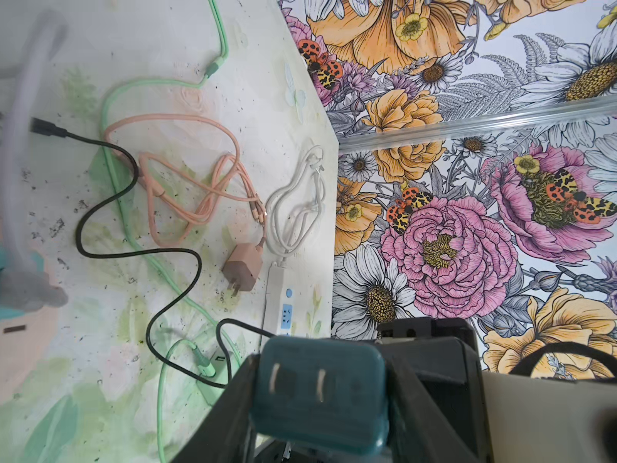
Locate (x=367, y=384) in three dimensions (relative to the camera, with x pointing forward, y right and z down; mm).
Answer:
(75, 17, 41)

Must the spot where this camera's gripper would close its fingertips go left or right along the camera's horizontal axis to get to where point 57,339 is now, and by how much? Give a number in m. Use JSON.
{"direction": "left", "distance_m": 0.170}

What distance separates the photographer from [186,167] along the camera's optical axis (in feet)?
0.93

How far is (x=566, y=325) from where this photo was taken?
592mm

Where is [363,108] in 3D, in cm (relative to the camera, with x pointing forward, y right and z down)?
(78.5, 17.3, -35.9)

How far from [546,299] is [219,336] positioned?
763 mm

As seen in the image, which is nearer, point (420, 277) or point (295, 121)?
point (295, 121)

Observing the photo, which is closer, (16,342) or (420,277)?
(16,342)

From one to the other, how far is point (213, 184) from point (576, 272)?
2.770 ft

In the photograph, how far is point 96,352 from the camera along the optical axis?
0.673 ft

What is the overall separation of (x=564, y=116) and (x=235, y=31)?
90.1 cm

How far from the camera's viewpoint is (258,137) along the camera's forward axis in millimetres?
416

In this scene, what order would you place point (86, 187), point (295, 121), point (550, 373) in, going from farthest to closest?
point (550, 373) > point (295, 121) > point (86, 187)

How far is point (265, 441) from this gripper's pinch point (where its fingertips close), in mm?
406

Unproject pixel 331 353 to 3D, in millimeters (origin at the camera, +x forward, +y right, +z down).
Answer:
(79, 7, 34)

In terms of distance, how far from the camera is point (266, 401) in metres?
0.08

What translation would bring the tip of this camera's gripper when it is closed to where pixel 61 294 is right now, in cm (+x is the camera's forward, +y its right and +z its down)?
(9.0, -16.9, -0.8)

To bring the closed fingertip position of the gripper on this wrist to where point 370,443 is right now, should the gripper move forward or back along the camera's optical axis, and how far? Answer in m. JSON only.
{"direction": "back", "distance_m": 0.023}

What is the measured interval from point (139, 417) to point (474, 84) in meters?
0.90

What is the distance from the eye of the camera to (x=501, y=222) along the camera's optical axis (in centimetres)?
69.7

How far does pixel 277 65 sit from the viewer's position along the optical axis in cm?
48.4

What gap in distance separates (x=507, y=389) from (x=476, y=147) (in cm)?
83.8

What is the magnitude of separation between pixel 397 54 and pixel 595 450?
71.3 cm

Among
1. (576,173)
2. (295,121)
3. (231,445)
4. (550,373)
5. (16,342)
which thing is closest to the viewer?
(231,445)

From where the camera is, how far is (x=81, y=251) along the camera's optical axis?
19.4 cm

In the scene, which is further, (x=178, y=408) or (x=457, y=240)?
(x=457, y=240)

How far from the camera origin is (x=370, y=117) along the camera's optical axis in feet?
2.68
